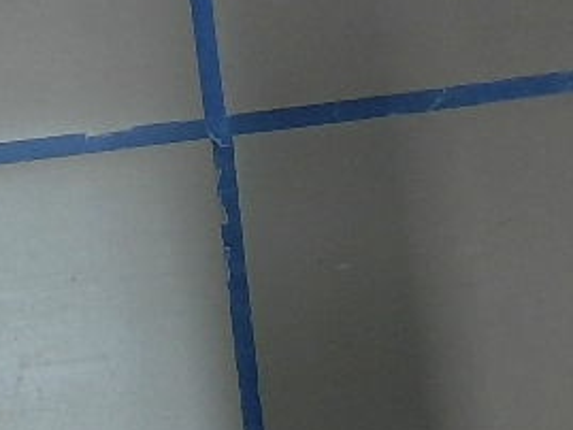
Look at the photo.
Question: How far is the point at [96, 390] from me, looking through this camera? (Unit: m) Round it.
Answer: 0.48 meters

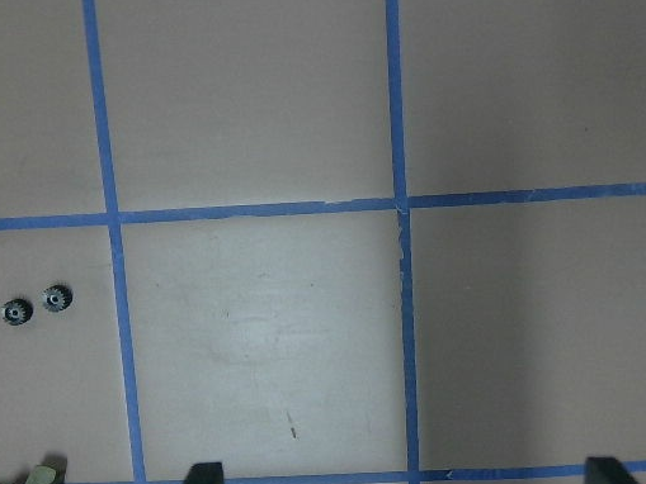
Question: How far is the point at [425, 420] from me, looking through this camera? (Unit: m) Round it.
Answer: 0.50 meters

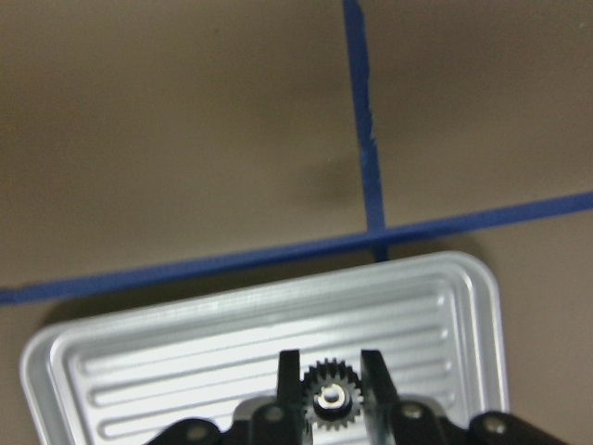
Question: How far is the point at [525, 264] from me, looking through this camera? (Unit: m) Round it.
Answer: 0.24 meters

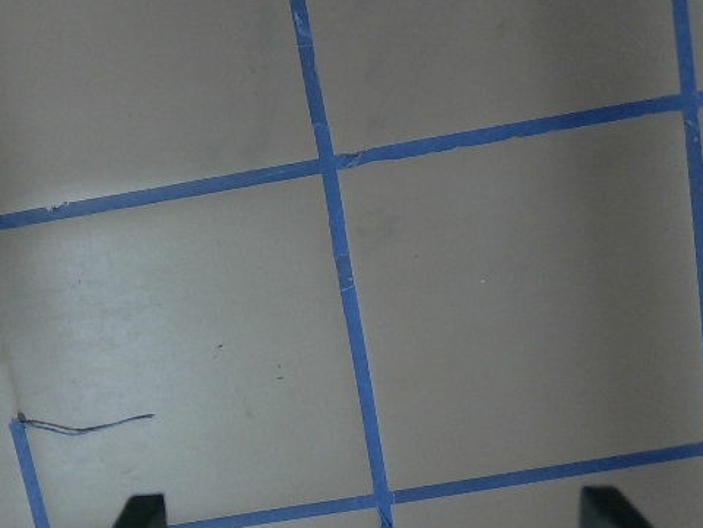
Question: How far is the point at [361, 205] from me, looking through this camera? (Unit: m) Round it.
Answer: 0.45 meters

